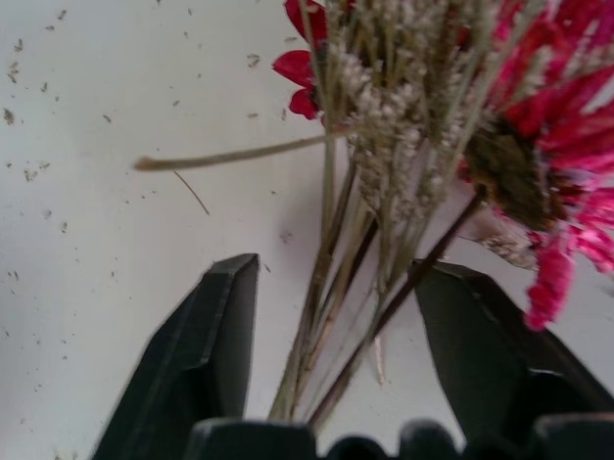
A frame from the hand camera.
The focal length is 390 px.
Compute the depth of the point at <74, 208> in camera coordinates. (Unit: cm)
15.0

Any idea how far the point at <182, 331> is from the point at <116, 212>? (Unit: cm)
9.6

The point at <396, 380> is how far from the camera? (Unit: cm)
11.1

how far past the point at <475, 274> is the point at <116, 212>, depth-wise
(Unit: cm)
5.8

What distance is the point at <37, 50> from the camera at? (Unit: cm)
15.1

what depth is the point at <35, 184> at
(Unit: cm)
15.5

